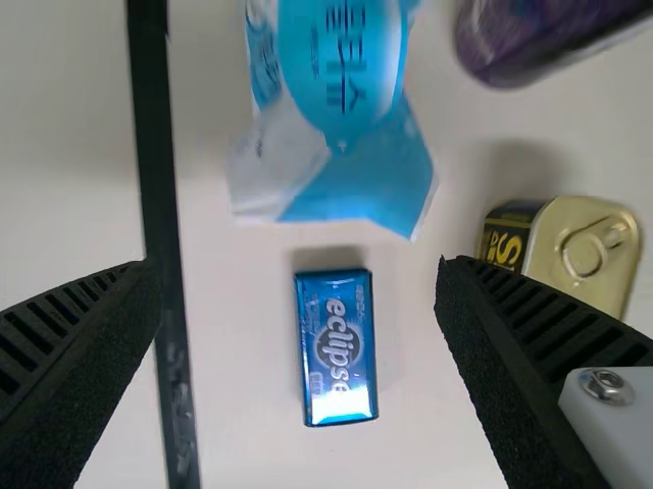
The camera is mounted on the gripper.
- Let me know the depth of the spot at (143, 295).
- Approx. 10.4 centimeters
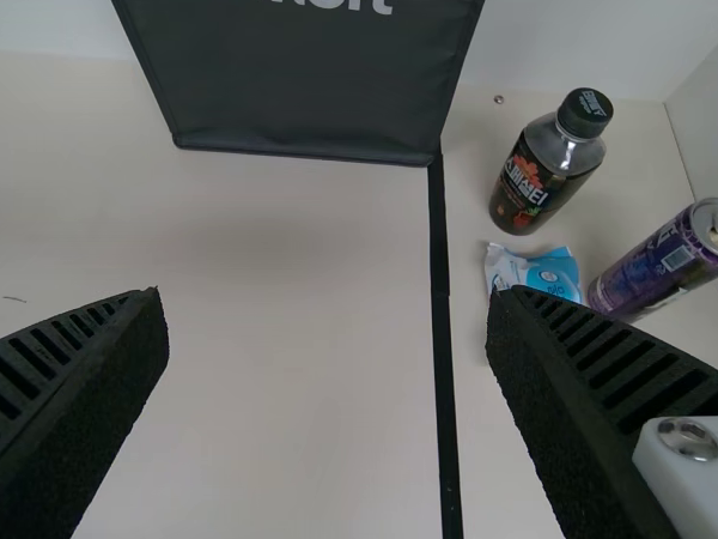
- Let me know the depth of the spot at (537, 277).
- Approx. 42.4 centimeters
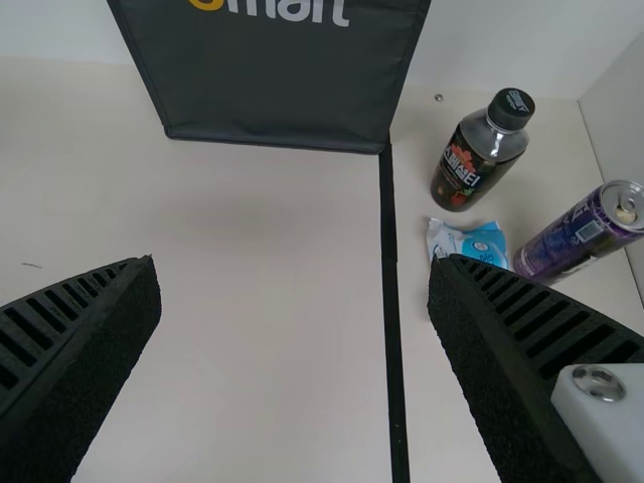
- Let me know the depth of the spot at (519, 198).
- Approx. 52.6 centimeters
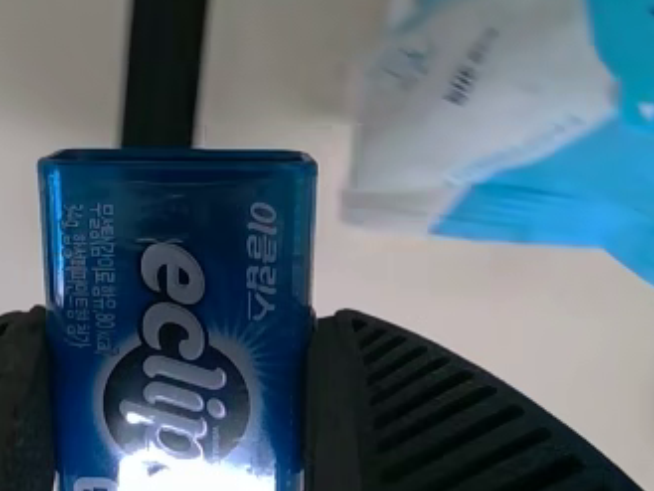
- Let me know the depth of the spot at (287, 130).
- Approx. 19.0 centimeters
